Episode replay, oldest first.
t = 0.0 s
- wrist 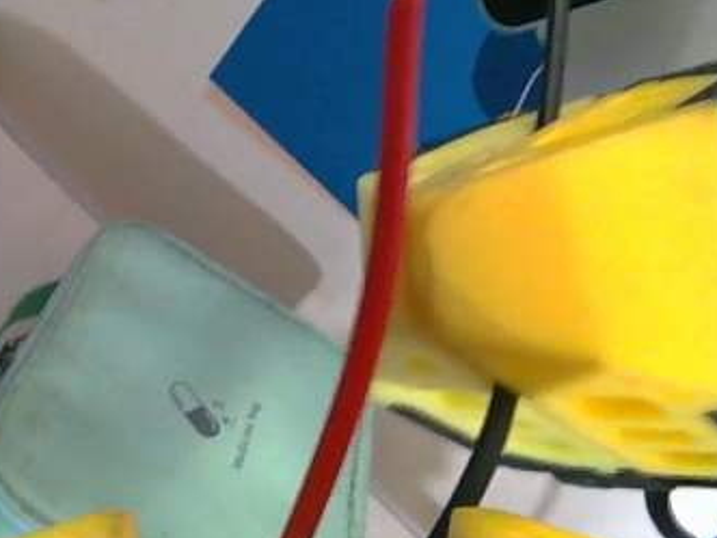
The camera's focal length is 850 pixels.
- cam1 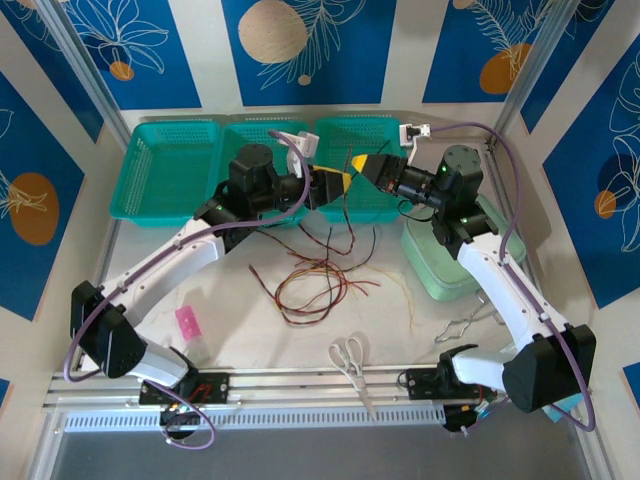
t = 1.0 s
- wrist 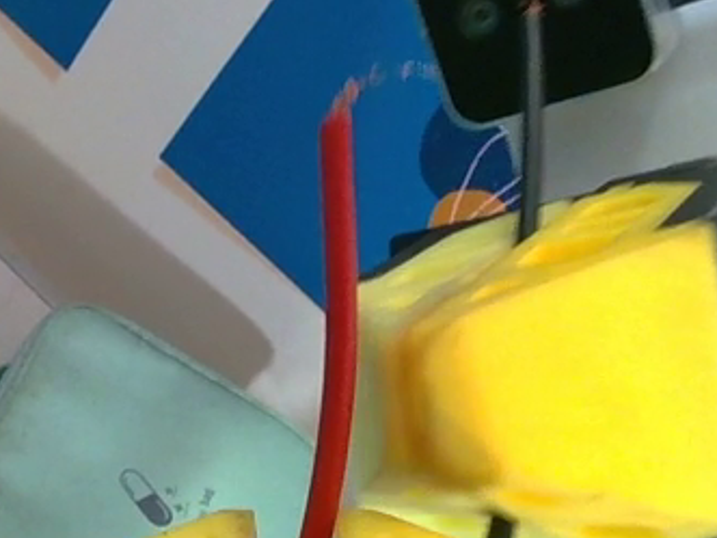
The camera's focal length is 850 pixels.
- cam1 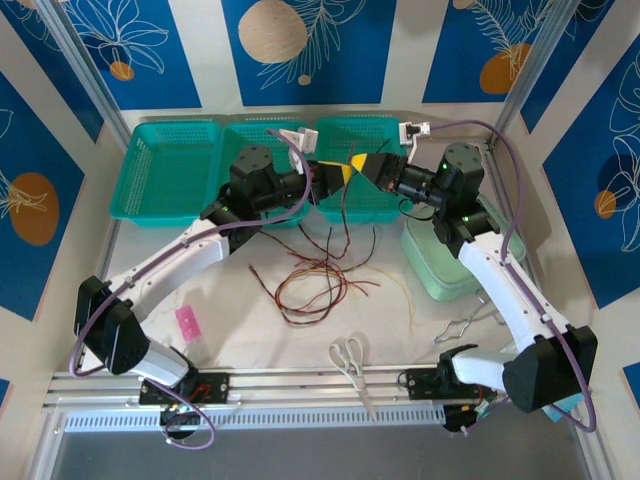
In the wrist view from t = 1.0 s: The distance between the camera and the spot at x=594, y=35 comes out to 15.6cm.
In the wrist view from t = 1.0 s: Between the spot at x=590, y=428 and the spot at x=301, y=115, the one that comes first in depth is the spot at x=590, y=428.
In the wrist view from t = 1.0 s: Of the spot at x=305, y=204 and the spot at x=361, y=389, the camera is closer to the spot at x=361, y=389.
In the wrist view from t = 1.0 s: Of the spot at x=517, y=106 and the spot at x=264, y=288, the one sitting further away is the spot at x=264, y=288.
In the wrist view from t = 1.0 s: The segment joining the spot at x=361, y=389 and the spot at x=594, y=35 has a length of 9.4cm.
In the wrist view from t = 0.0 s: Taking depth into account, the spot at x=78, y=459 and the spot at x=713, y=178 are 37.9cm apart.
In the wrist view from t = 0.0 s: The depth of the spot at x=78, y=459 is 41.2cm.
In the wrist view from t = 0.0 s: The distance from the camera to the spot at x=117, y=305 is 50.2cm.
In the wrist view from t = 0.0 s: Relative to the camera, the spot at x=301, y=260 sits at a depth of 72.2cm.
